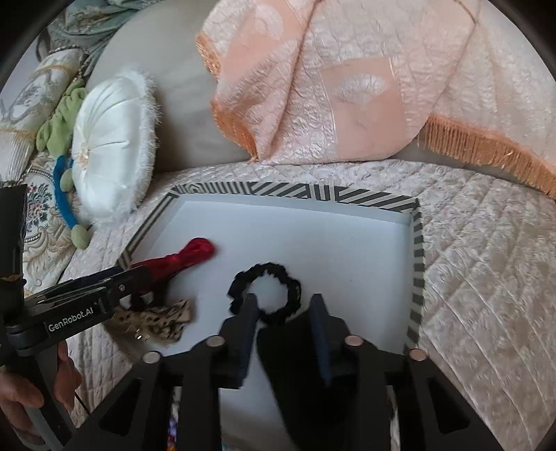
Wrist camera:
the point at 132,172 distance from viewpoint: 13 in
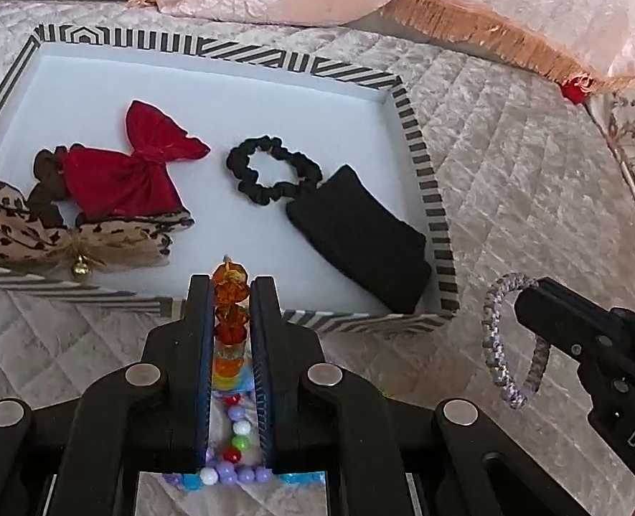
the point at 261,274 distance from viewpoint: 11 in
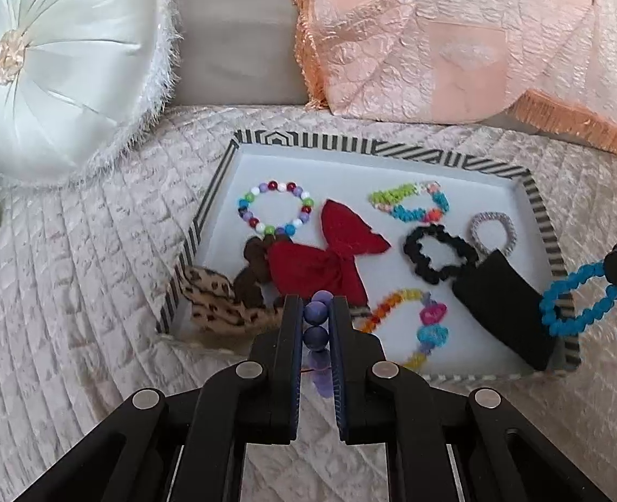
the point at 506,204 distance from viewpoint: 13 in
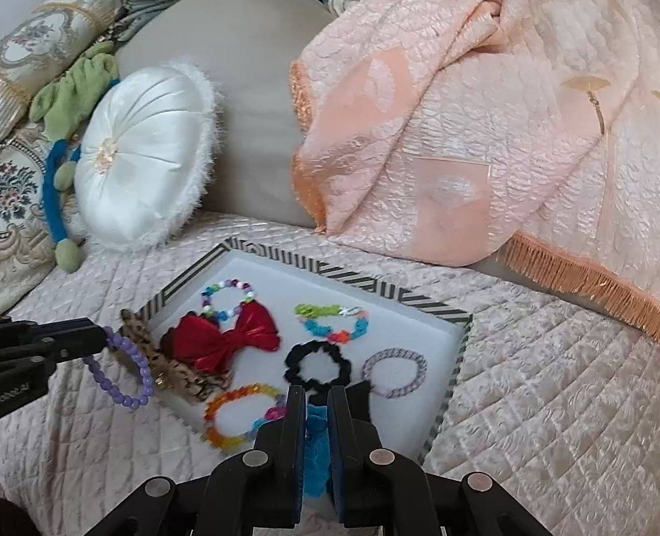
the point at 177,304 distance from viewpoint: 14 in
